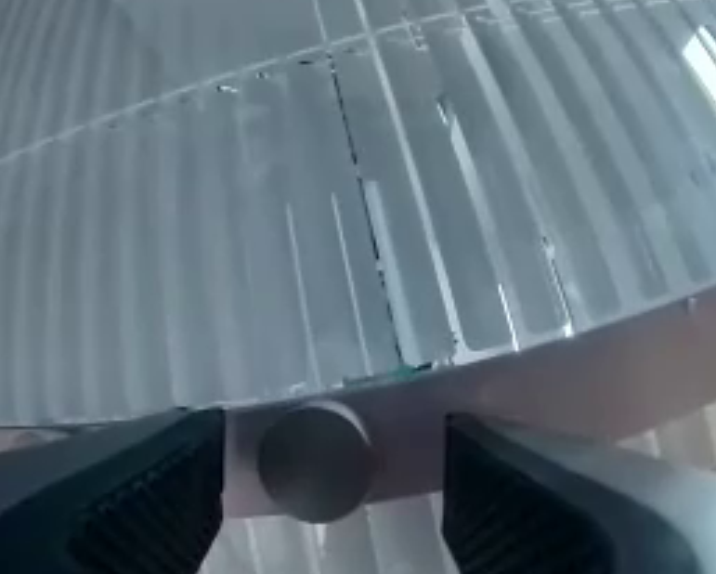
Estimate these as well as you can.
Pick the farther one: point (x=617, y=349) or point (x=196, y=553). point (x=617, y=349)
Please give distance of point (x=597, y=371) from point (x=617, y=349). Roughly is fine. Say it as you would aloud. one centimetre
How far away does point (x=483, y=374) sit from the point where this was shot? Roughly is fine. Say it as you would aloud. twelve centimetres
Find the depth of point (x=703, y=321). Roughly is fine. Say it as you would aloud. eleven centimetres
